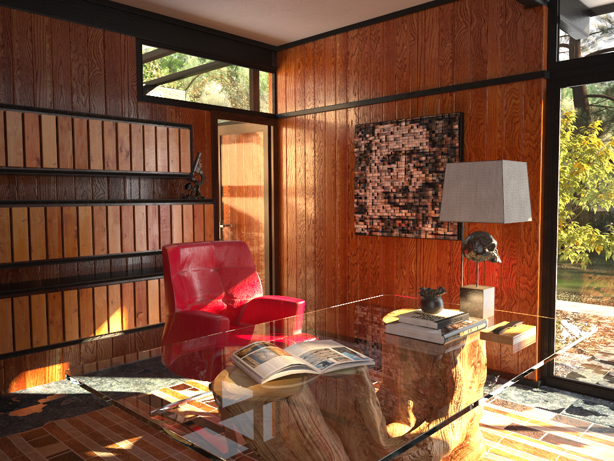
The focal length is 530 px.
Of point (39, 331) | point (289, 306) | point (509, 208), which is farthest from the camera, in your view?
point (39, 331)

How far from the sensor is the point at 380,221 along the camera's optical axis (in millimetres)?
4059

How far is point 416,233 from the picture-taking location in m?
3.85

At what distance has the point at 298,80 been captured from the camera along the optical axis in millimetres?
4683

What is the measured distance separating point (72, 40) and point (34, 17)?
0.25 metres

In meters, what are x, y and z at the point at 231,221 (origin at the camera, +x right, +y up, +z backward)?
(-0.74, 0.09, -5.21)

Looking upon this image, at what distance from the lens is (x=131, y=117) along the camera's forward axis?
385 cm

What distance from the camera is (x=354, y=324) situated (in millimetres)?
2404

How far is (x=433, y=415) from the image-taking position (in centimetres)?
140

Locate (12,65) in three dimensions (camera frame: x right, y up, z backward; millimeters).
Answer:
(-1812, 1018, -3276)

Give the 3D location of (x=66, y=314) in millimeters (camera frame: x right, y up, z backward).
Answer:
(-1473, -512, -3253)

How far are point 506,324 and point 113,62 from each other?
3.10 meters

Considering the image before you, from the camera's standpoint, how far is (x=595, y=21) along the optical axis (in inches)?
122

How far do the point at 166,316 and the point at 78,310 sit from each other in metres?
0.90

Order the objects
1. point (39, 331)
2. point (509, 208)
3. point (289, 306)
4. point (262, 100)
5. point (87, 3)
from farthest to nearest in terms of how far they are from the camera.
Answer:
point (262, 100)
point (87, 3)
point (39, 331)
point (289, 306)
point (509, 208)

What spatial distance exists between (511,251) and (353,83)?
1819 millimetres

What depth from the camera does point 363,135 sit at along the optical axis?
13.6 feet

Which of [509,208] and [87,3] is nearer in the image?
[509,208]

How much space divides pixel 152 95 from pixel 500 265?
2.78m

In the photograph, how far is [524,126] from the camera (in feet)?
11.0

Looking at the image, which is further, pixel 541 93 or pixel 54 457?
pixel 541 93

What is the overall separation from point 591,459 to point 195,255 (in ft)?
7.29
